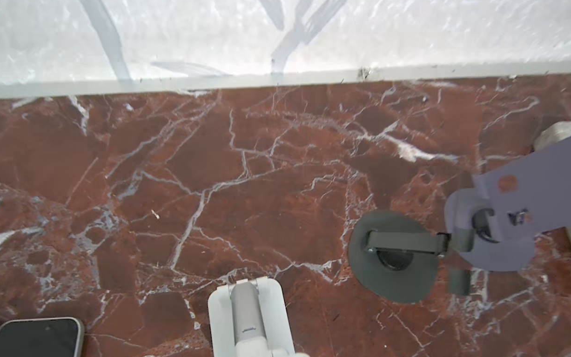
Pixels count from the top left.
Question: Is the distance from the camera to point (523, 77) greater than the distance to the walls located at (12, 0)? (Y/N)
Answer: Y

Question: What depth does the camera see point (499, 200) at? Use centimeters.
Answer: 27.7

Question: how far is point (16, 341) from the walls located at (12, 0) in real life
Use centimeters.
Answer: 32.0

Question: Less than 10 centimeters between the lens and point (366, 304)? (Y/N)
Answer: N

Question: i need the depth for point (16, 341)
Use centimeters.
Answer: 23.3

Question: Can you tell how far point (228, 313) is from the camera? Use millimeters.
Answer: 257

